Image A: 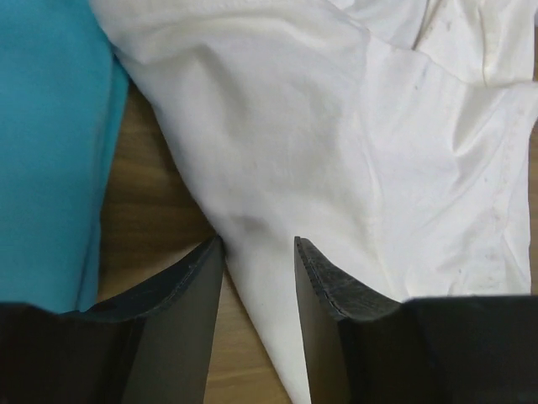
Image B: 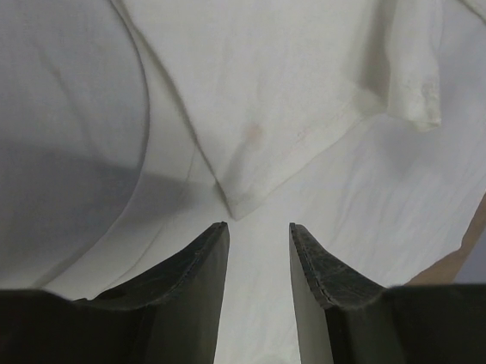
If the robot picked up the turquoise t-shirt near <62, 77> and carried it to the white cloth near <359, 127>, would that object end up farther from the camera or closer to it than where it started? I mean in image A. Farther
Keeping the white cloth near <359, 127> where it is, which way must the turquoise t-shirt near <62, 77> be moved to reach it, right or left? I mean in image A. Right
